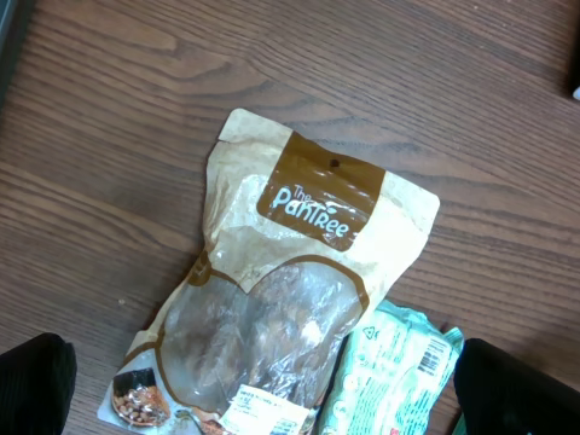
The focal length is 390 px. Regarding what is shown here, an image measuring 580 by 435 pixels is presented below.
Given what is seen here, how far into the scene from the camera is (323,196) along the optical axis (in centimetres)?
25.3

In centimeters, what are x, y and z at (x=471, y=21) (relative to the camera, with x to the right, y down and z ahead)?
(13.1, -14.2, 29.2)

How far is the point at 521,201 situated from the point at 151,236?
273 millimetres

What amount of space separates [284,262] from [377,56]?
16.1cm

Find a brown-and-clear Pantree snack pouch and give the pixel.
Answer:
[283,278]

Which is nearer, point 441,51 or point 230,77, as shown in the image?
point 230,77

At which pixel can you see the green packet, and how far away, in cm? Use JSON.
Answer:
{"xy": [392, 375], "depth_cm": 27.5}

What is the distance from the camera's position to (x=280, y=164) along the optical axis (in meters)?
0.252

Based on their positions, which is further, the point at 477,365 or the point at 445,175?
the point at 445,175

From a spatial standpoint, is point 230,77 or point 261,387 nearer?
point 261,387

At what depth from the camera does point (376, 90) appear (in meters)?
0.285

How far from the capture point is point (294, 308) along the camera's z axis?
0.820ft

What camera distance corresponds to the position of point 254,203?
24.7 cm

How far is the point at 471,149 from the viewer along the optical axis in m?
0.298

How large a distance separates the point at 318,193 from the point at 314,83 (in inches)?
3.25

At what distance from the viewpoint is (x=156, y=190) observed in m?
0.265

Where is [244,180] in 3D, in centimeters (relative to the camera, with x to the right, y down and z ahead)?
(-2.9, -2.3, 24.7)

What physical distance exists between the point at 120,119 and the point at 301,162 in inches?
4.98

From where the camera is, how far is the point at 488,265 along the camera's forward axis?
1.004ft
